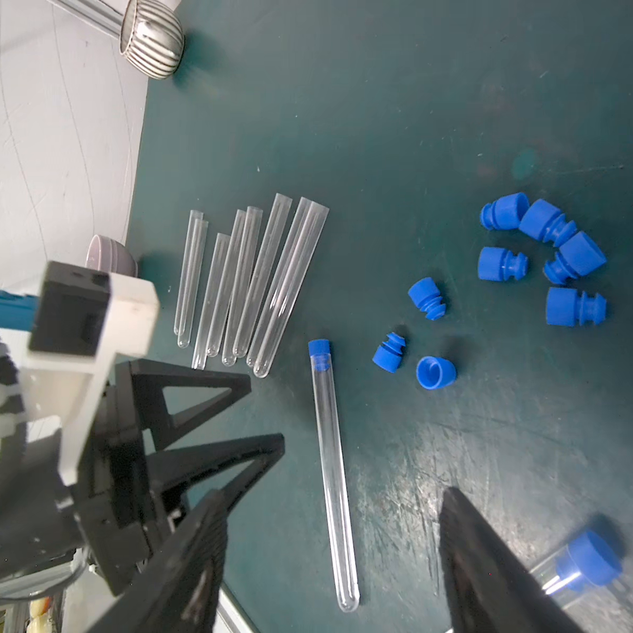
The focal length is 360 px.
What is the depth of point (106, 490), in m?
0.177
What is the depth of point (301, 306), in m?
0.300
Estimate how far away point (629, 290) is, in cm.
15.1
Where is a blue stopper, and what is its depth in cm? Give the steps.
Location: (435, 370)
Endpoints: (416, 372), (456, 372)
Span in pixels = 456 - 416 = 40 px
True span ≈ 2.1 cm
Distance = focal length · true span / span in pixels = 360 · 2.1 / 40 = 18.9 cm
